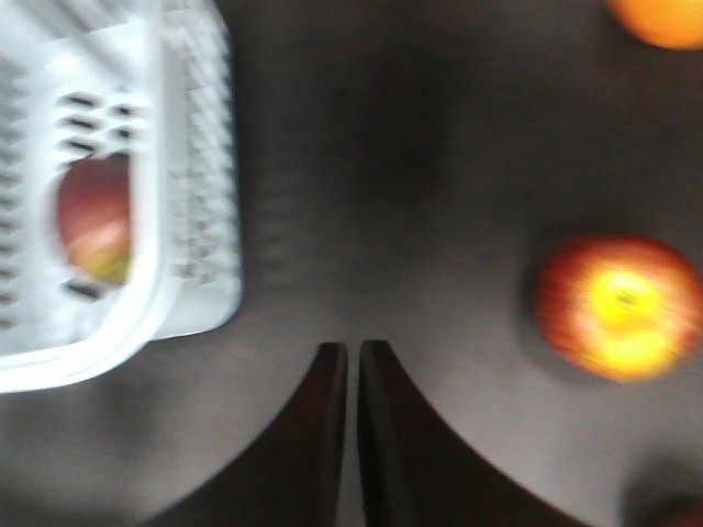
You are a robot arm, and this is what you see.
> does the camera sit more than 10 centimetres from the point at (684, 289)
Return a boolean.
True
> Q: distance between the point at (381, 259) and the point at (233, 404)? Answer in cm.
About 13.5 centimetres
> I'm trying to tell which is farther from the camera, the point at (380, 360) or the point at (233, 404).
The point at (233, 404)
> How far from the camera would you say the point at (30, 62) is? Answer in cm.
About 40.3 centimetres
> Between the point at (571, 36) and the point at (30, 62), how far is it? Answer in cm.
About 37.8 centimetres
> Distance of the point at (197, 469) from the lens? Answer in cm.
About 35.7 centimetres
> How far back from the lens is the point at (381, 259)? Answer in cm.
About 35.9 centimetres
